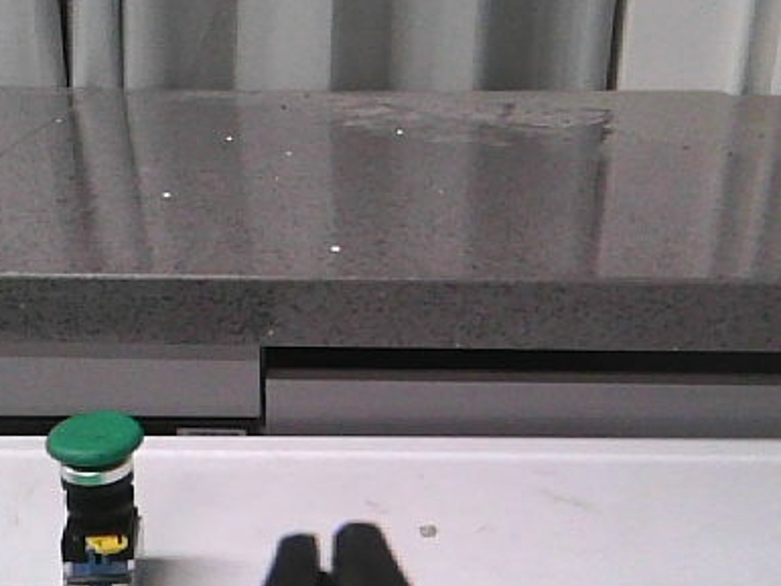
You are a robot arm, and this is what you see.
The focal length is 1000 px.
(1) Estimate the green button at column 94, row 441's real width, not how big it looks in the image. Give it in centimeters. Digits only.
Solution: 3.7
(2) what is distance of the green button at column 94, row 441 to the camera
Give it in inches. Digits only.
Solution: 15.7
